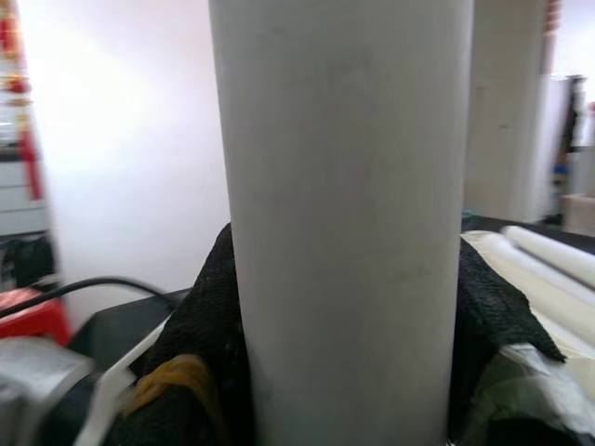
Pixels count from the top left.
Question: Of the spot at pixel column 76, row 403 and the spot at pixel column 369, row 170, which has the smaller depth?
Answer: The spot at pixel column 369, row 170.

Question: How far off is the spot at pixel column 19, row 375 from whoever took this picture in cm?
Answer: 19.1 centimetres.

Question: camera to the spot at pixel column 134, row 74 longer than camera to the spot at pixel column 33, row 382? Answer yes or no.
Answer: Yes.

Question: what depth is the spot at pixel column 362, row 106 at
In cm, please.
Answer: 5.3 centimetres.

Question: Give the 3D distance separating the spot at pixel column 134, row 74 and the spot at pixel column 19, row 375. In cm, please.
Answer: 79.8 centimetres.

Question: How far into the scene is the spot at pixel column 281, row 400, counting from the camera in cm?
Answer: 5.7 centimetres.

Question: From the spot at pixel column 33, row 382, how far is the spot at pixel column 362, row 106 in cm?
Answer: 22.2 centimetres.

